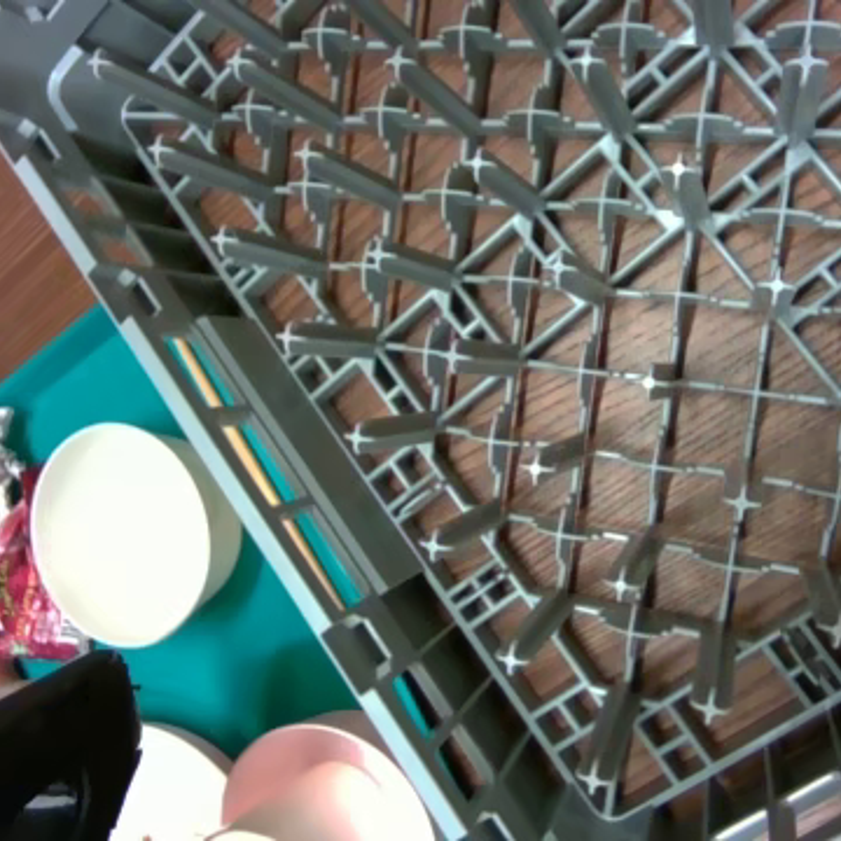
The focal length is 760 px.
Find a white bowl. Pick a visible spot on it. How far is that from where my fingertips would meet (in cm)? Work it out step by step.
Where the fingertips would meet: pixel (491, 695), depth: about 9.5 cm
White bowl: pixel (134, 517), depth: about 39.9 cm
Forward = object depth - fingertip depth = 39.9 - 9.5 = 30.4 cm
Right of the fingertips: about -19.0 cm
Down from the fingertips: about 1.8 cm
Distance = sqrt(forward^2 + right^2 + down^2) = sqrt(30.4^2 + (-19.0)^2 + 1.8^2) = 35.9 cm
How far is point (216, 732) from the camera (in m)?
0.44
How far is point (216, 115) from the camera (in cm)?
40.2
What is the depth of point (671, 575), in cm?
35.3
